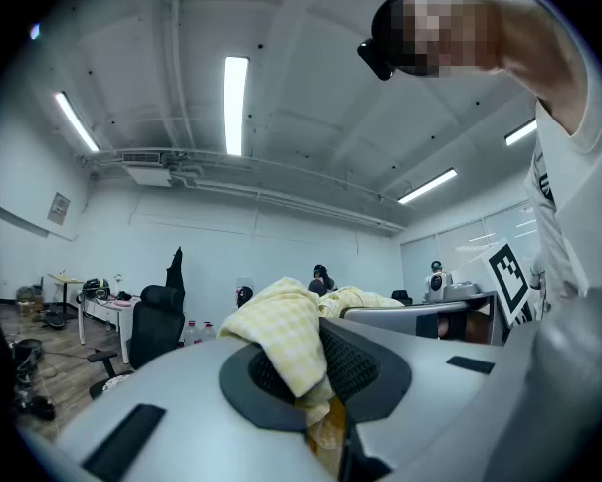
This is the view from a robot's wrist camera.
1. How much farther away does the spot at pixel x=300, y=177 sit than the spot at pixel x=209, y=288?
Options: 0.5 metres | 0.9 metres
0.5 metres
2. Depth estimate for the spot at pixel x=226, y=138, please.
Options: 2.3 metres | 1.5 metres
1.5 metres
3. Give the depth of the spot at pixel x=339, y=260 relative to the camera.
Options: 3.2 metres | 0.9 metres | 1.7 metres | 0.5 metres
3.2 metres
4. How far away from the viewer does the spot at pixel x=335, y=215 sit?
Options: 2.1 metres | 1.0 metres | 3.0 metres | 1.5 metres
3.0 metres
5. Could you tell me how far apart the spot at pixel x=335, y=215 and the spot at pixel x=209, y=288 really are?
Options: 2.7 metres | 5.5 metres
2.7 metres
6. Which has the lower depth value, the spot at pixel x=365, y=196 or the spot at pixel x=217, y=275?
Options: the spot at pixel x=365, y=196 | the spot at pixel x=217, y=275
the spot at pixel x=217, y=275
